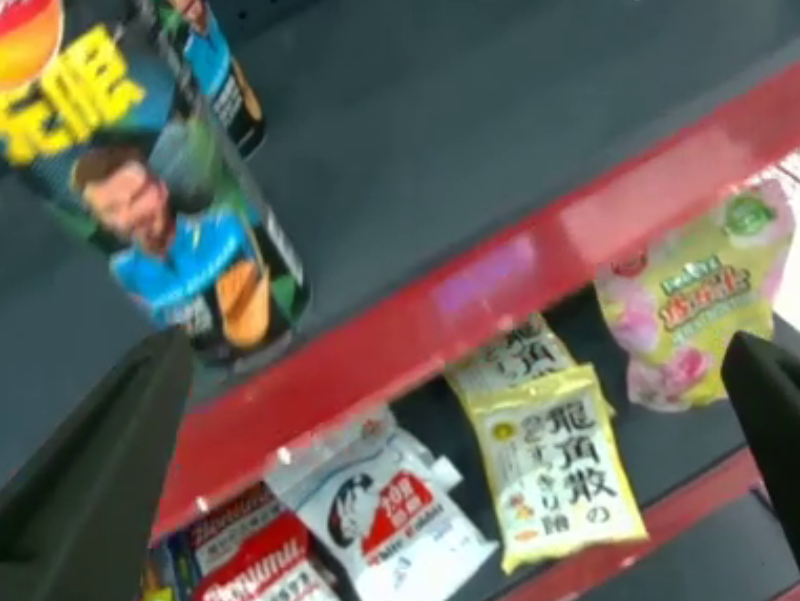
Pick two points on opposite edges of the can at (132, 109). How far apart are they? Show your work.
Physical span ≈ 6.2 cm
Endpoints: (42, 195), (183, 63)
Span in the image = √((183 - 42)² + (195 - 63)²) = 193 px
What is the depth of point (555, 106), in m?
0.330
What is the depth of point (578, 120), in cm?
31.9
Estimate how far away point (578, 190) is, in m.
0.297
